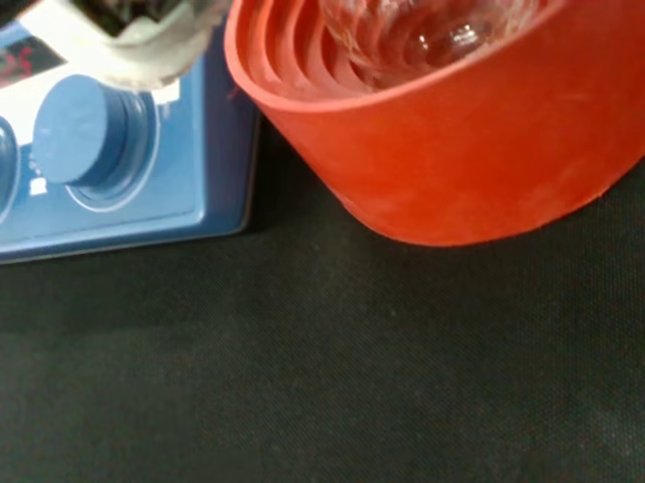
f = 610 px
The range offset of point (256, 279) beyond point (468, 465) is 2.0 inches.
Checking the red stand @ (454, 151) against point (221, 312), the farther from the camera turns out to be point (221, 312).
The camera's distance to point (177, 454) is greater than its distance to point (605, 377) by 1.5 inches.
